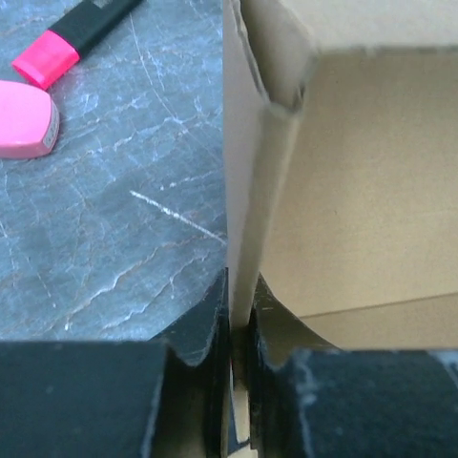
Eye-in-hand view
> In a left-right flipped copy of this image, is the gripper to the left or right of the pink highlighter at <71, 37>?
left
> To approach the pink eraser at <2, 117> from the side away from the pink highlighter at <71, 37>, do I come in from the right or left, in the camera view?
left
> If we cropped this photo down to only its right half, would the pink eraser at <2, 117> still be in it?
no
